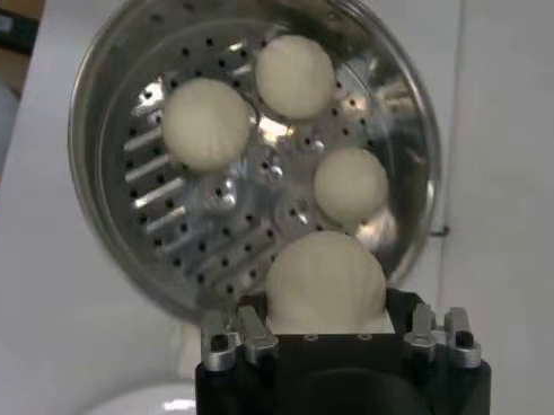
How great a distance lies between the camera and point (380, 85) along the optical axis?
35.2cm

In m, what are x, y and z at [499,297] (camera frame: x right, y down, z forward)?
(0.300, 0.121, 0.472)

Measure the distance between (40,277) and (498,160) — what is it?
0.60 metres

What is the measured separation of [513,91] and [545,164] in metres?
0.13

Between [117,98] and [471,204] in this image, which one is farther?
[471,204]

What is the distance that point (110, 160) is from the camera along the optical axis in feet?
1.03

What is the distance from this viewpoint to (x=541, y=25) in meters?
0.48

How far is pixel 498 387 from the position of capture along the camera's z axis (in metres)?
0.45

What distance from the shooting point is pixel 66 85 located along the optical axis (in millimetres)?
464

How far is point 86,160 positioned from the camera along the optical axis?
0.872 feet

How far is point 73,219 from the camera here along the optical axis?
44.9cm

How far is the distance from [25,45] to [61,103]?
31.61 inches

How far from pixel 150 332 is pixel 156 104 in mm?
270

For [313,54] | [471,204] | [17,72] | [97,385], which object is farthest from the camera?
[17,72]

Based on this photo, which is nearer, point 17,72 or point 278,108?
point 278,108

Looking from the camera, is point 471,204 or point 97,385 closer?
point 97,385

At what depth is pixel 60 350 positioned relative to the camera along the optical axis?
429 mm

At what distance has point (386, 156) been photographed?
362mm

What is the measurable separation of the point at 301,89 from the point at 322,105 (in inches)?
0.98

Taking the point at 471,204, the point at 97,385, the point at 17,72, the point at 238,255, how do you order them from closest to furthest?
the point at 238,255
the point at 97,385
the point at 471,204
the point at 17,72

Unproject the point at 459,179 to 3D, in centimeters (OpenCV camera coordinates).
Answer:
(29.3, -4.4, 57.2)

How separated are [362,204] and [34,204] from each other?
365 mm

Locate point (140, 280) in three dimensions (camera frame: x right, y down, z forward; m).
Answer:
(-0.104, 0.056, 0.294)
